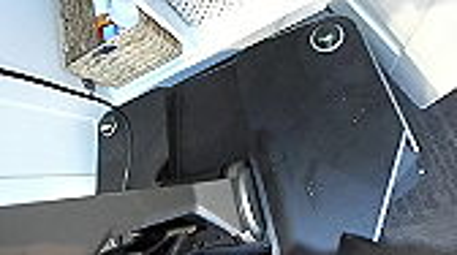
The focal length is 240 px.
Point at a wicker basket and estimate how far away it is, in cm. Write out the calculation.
Pixel: (112, 63)
Edge pixels: (64, 34), (167, 60)
Span in the image = √((167 − 64)² + (60 − 34)²) = 106 px
True span ≈ 35.3 cm
Distance from the camera = focal length × true span ÷ span in the image = 240 × 35.3 ÷ 106 = 79.9 cm
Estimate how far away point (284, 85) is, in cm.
44.7
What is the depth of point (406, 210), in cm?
57.2
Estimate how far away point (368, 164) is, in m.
0.357
